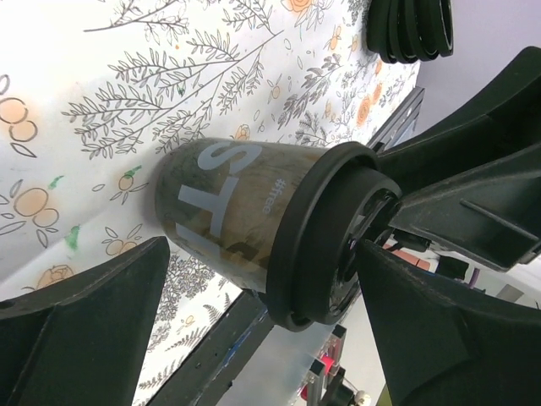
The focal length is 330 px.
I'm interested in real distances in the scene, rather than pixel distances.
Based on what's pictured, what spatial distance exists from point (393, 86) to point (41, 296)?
0.509 metres

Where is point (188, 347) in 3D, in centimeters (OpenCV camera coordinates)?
(-6.3, 11.9, 27.8)

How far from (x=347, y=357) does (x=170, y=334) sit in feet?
7.181

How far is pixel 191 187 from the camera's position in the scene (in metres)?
0.161

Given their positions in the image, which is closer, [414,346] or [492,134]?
[414,346]

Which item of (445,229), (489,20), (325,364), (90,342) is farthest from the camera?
(325,364)

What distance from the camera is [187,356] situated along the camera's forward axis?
282 mm

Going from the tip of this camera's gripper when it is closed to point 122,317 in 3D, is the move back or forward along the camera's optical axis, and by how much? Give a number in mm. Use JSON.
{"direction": "back", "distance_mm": 46}

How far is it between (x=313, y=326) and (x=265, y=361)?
18.5cm

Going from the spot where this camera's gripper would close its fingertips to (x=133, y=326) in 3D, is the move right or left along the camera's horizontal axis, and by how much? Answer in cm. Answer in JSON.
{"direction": "left", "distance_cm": 4.3}

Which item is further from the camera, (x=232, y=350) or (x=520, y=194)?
(x=232, y=350)

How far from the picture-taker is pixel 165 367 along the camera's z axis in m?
0.260

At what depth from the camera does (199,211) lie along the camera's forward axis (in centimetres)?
15.5

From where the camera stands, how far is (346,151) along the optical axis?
0.438 feet

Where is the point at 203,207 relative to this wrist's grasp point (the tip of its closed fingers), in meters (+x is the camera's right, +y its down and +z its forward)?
(-0.027, -0.017, 0.004)

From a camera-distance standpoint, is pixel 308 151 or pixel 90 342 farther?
pixel 308 151

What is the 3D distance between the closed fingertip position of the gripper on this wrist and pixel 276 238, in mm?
27

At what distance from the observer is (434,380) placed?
0.263 feet

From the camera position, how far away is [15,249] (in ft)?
0.445

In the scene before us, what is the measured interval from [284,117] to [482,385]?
23.2 centimetres

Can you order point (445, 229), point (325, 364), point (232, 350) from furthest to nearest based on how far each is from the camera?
point (325, 364)
point (232, 350)
point (445, 229)

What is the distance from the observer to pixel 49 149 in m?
0.132

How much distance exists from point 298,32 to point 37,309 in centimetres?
24.0

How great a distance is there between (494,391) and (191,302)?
0.223 meters

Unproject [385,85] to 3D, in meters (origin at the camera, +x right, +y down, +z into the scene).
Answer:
(0.163, -0.163, 0.445)

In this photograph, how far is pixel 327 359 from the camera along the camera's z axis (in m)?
0.848

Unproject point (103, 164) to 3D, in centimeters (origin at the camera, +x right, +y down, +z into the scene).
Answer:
(-7.5, -1.9, 15.4)
